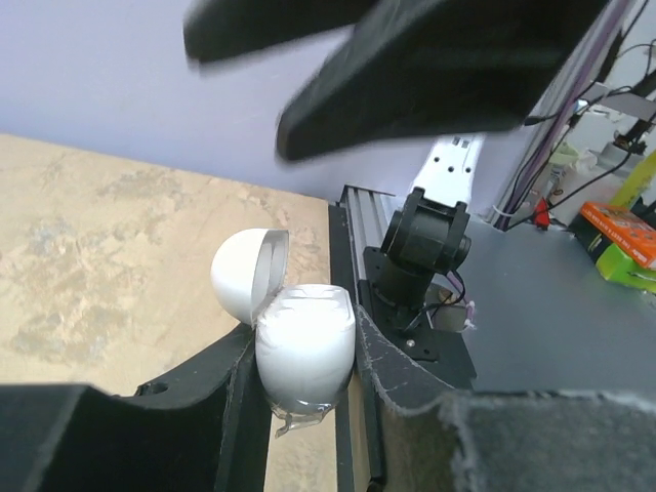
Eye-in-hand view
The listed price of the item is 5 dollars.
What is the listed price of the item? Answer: The listed price is 5 dollars.
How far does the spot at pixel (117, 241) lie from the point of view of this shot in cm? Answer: 48.6
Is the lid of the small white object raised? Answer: Yes, it's raised.
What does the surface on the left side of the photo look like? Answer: It is a flat, beige surface with a mottled, stone-like pattern.
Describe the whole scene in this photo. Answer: Dark gripper fingers hold a small, glossy white object with a raised lid in front of a mottled beige surface. Another robot arm with black and white parts stands on a dark base behind it. Cables and colourful boxes are on the right, and large, blurry dark shapes cross the top.
